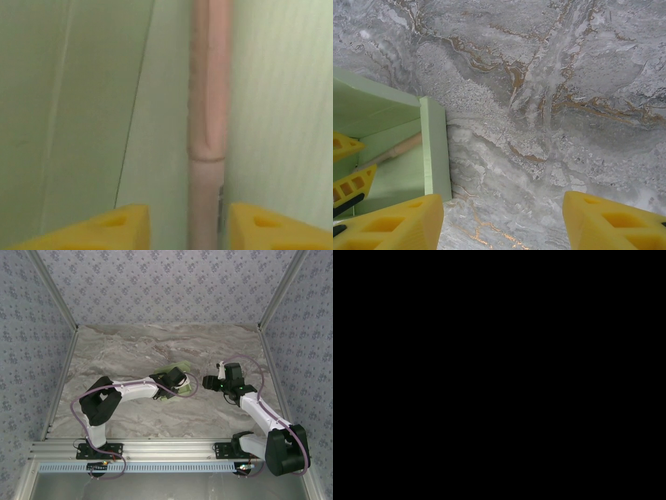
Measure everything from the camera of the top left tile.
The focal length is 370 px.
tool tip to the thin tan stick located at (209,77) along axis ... 1.4 in
